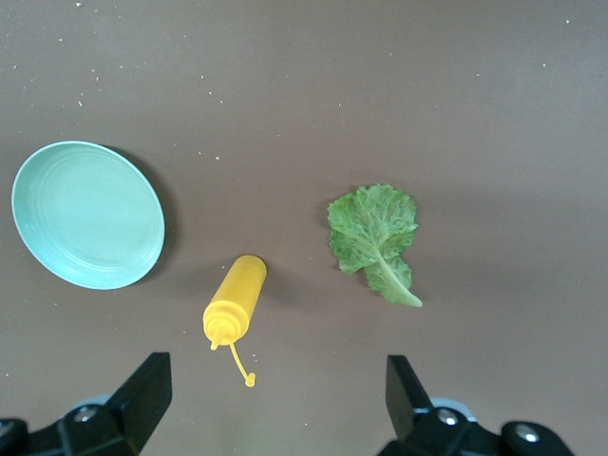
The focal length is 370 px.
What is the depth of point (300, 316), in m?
0.53
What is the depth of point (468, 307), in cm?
50.8
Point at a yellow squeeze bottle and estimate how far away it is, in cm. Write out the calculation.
Location: (229, 313)
Opposite edges: (202, 315), (250, 321)
Apparent span = sqrt((250 - 202)^2 + (321 - 315)^2) = 48 px
Physical span: about 4.9 cm
Distance from the camera = focal length * physical span / apparent span = 370 * 4.9 / 48 = 37.8 cm
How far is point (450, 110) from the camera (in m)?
0.43
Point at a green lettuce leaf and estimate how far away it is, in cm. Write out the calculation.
Location: (372, 223)
Opposite edges: (371, 186), (376, 290)
Apparent span = sqrt((376 - 371)^2 + (290 - 186)^2) = 104 px
Physical span: about 13.7 cm
Distance from the camera = focal length * physical span / apparent span = 370 * 13.7 / 104 = 48.7 cm
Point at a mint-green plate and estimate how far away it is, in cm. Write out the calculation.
Location: (87, 213)
Opposite edges: (30, 156), (146, 273)
Apparent span = sqrt((146 - 30)^2 + (273 - 156)^2) = 165 px
Physical span: about 19.8 cm
Distance from the camera = focal length * physical span / apparent span = 370 * 19.8 / 165 = 44.4 cm
